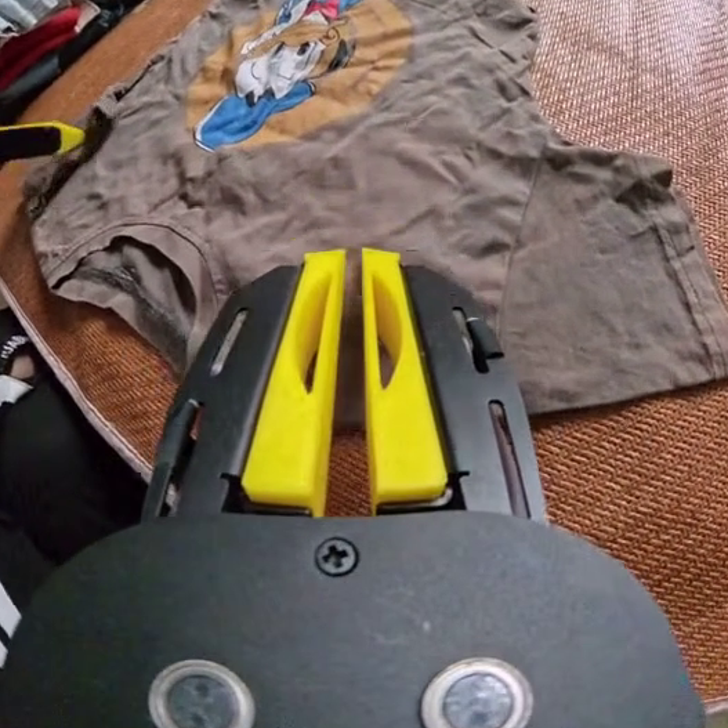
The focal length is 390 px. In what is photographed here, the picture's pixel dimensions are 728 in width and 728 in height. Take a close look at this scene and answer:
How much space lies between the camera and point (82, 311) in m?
0.292

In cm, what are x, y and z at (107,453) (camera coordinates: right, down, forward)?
(-24.2, 9.8, 32.6)

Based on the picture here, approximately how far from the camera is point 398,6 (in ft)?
0.929

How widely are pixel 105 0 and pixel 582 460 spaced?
1.006 m

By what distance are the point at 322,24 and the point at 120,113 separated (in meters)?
0.264

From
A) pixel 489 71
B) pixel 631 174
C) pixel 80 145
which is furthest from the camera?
pixel 80 145

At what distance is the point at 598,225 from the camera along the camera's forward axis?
201 mm

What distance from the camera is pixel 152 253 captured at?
267 mm

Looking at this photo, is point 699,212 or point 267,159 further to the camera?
point 267,159

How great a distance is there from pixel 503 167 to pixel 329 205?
12.2 cm

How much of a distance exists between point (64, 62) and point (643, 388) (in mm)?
953

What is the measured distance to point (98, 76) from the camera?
15.86 inches

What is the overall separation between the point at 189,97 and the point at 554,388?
43.0 cm

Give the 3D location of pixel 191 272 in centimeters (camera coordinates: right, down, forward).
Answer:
(-12.4, -6.1, 25.5)

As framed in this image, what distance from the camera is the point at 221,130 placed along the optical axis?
290 millimetres

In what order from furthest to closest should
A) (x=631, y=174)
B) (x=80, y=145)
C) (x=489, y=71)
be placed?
(x=80, y=145)
(x=489, y=71)
(x=631, y=174)

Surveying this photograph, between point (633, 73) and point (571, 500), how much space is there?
335 mm

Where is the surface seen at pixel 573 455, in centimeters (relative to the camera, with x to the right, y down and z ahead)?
(11.0, 5.3, 19.0)

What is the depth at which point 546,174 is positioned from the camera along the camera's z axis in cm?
21.1

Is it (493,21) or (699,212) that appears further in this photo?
(493,21)

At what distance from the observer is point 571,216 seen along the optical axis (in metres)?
0.206

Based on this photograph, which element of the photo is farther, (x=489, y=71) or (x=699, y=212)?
(x=489, y=71)

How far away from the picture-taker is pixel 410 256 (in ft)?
0.730
